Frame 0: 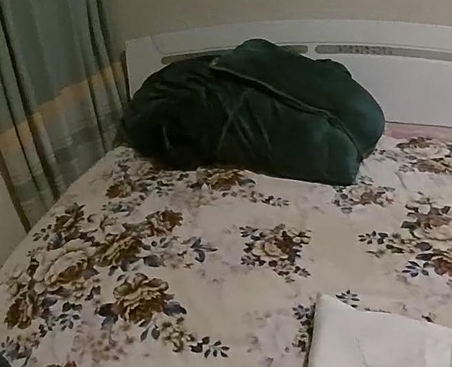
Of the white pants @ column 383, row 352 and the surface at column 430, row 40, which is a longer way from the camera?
The surface at column 430, row 40.

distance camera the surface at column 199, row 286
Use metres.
0.98m.

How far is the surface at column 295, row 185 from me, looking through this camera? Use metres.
1.35m.

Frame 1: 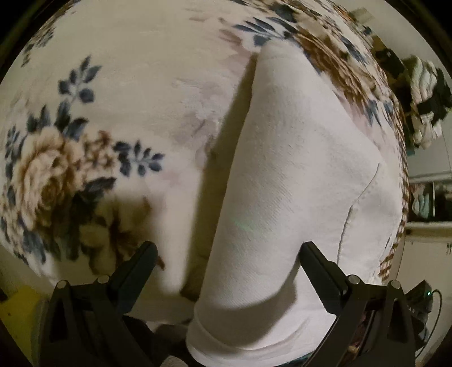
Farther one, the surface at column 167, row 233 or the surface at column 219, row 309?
The surface at column 167, row 233.

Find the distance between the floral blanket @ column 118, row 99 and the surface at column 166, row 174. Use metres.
0.07m.

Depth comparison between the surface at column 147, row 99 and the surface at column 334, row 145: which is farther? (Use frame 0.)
The surface at column 147, row 99.

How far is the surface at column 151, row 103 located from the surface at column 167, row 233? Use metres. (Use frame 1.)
0.09m.

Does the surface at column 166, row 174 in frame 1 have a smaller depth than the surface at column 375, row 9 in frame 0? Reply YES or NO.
YES.

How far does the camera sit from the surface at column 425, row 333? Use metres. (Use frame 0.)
0.70m.

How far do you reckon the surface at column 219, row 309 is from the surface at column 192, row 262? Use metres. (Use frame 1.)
0.04m.

